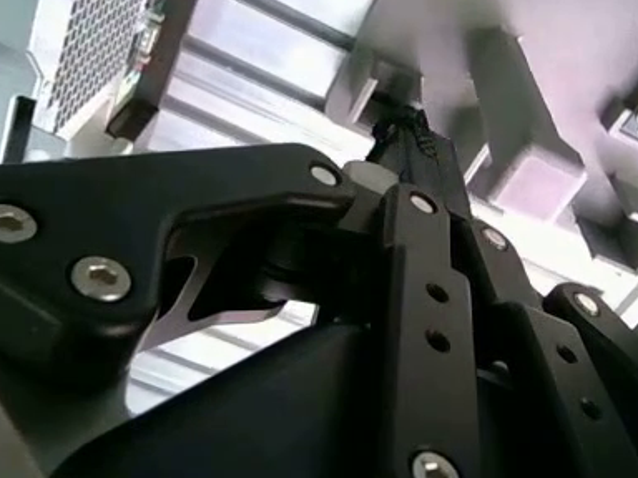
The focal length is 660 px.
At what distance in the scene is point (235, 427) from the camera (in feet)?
0.233

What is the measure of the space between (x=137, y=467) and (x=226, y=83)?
33.5 cm

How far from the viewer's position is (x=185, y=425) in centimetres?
6.9

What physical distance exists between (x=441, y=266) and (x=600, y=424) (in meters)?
0.033

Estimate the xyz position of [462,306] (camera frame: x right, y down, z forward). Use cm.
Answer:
(2.1, 1.0, 9.6)

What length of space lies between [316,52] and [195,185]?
0.279 meters

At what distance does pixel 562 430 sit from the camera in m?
0.080

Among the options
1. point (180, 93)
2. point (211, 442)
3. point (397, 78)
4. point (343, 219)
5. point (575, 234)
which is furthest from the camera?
point (575, 234)

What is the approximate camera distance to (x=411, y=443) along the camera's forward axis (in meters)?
0.069

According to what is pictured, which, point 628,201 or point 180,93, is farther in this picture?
point 180,93

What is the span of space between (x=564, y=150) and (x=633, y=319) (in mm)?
264

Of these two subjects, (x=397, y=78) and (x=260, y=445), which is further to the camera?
(x=397, y=78)

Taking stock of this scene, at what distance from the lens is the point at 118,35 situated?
0.941 feet

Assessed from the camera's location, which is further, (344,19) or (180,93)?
(180,93)

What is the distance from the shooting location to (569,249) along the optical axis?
16.52 inches

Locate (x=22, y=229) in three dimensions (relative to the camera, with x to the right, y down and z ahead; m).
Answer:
(-0.034, -0.001, 0.079)

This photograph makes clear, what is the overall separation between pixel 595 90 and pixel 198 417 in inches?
13.32

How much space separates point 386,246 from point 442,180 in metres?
0.046

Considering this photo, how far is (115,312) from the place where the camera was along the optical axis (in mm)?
74

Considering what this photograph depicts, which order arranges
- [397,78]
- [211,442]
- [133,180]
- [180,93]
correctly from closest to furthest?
[211,442] < [133,180] < [397,78] < [180,93]

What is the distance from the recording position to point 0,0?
18.7 cm

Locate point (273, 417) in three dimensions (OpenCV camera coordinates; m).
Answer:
(-0.005, 0.020, 0.074)

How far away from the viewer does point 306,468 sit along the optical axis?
0.070 meters
